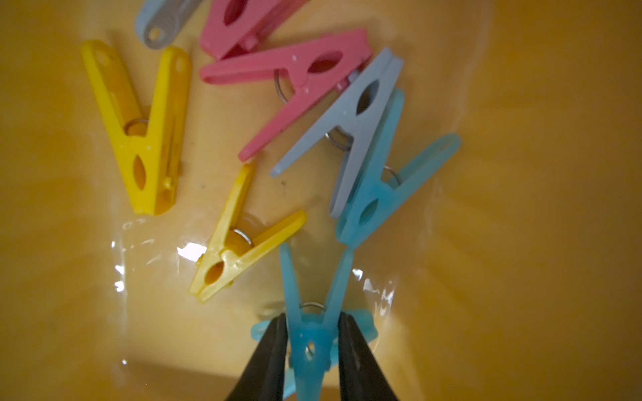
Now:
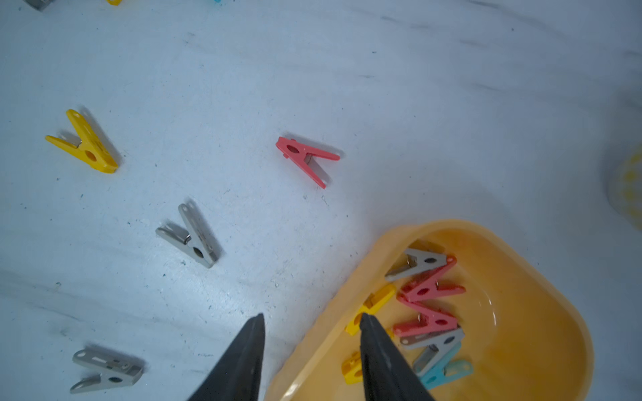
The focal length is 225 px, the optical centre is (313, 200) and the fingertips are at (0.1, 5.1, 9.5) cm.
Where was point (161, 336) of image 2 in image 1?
out of view
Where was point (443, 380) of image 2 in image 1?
[395, 197]
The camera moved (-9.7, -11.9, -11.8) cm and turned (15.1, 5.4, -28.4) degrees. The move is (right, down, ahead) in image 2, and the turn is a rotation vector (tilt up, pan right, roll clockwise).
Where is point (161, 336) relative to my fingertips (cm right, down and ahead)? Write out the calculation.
In image 1: out of view, so can't triangulate
Depth ≈ 20.1 cm
Right of the camera ≈ -13.6 cm
Down from the camera ≈ 11.3 cm
From the fingertips = (right, down, depth) - fingertips = (-13.6, 11.3, 20.1) - (0.1, 5.1, 9.5) = (-13.7, 6.2, 10.6) cm
Between the fingers? no
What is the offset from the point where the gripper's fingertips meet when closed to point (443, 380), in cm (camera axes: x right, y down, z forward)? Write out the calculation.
In image 1: (395, 197)
Lens distortion: small, but non-square pixels can throw off triangulation
Depth ≈ 20.3 cm
Right of the camera ≈ 11.8 cm
Down from the camera ≈ 15.1 cm
From the fingertips = (right, down, depth) - fingertips = (11.8, 15.1, 20.3) - (0.1, 5.1, 9.5) = (11.7, 10.0, 10.8) cm
Between the fingers? no
